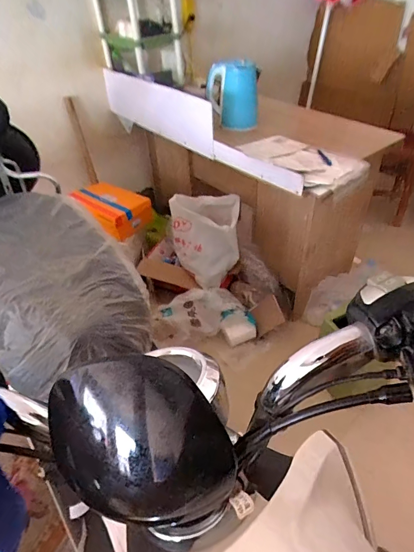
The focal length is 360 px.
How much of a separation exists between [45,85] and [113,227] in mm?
664

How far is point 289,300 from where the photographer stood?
5.255 ft

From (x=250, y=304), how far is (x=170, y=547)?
144.8 centimetres

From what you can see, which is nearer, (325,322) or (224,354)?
(325,322)

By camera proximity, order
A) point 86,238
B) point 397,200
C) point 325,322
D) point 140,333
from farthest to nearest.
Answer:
point 397,200
point 325,322
point 86,238
point 140,333

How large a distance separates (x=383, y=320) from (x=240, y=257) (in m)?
1.27

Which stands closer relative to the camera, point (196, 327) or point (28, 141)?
point (28, 141)

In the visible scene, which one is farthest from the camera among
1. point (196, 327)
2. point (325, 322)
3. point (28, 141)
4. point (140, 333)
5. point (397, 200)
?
point (397, 200)

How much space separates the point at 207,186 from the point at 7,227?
1218 millimetres

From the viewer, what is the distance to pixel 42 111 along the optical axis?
5.171ft

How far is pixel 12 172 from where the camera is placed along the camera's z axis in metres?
0.99

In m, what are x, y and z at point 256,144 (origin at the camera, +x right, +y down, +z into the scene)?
(0.188, -0.496, 1.368)

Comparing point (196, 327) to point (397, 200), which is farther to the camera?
point (397, 200)

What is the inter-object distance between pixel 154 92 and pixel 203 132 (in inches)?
12.25

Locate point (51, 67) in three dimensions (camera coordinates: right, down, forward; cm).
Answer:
(-66.4, -88.9, 154.3)

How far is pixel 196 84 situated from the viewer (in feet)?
6.12

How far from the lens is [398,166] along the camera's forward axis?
6.142ft

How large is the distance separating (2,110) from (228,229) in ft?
2.65

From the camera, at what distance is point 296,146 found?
1387mm

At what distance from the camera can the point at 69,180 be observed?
1737mm

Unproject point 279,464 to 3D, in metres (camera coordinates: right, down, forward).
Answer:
(0.054, 0.143, 0.273)

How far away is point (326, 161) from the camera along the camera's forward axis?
119.9 centimetres

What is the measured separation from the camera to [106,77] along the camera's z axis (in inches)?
67.08
